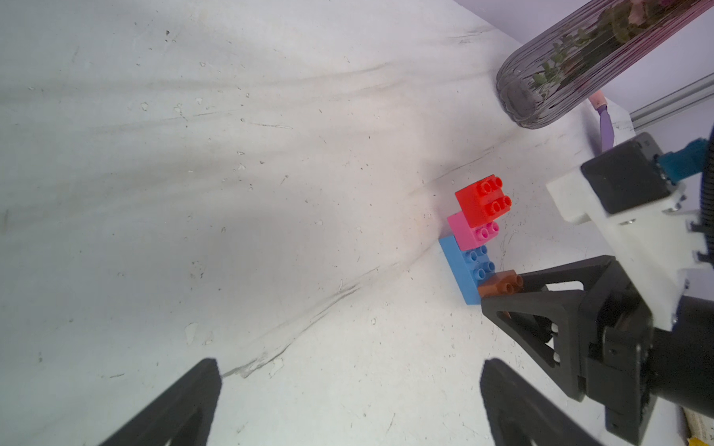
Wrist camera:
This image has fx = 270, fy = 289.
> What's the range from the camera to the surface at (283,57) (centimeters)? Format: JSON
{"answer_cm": 23.4}
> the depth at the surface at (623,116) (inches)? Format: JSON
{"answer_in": 22.2}
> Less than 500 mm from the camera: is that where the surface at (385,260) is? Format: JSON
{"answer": true}
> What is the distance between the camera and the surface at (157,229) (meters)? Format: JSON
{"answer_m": 0.163}
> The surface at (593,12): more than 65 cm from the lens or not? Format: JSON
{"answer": false}
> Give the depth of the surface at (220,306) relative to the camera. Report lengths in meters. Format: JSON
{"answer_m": 0.167}
